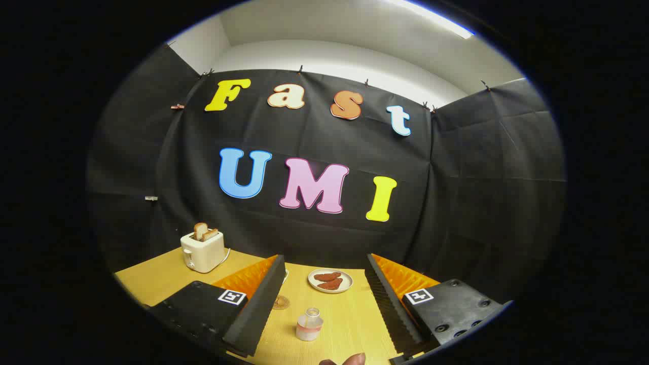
[request] how far away is the spot at column 436, row 184 from the camera in this shot
[reply] 93.9 cm
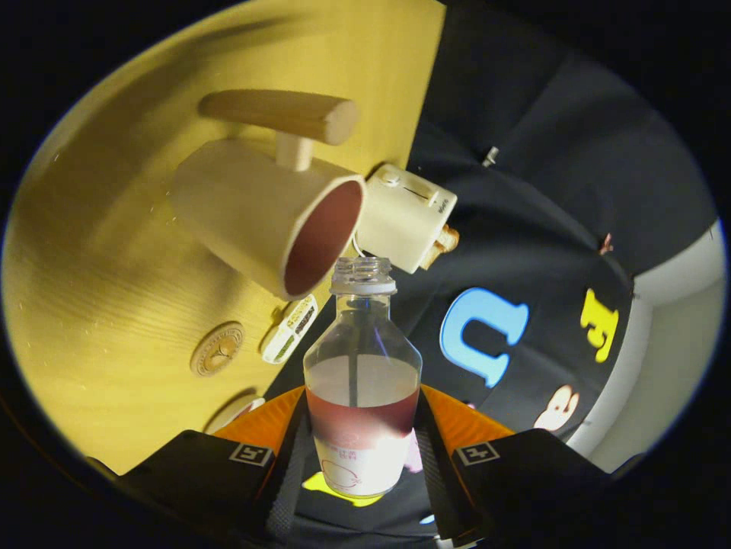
[request] how far away is the round brown coaster near column 217, row 349 from the camera in this shot
[reply] 20.7 cm
